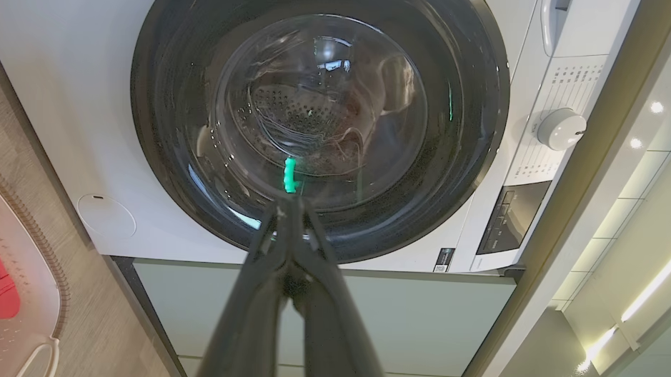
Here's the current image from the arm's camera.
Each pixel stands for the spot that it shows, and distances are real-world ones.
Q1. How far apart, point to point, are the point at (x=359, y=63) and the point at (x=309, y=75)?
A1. Straight line: 2.6 inches.

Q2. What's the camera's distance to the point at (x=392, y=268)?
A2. Maybe 26.2 inches.

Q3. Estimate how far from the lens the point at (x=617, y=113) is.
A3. That's 18.0 inches.

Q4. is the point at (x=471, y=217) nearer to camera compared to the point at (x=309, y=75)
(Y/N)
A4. N

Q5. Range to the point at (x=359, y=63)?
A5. The camera is 17.3 inches from the point at (x=359, y=63).

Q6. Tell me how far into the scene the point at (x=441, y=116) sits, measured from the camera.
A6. I'd estimate 18.0 inches.

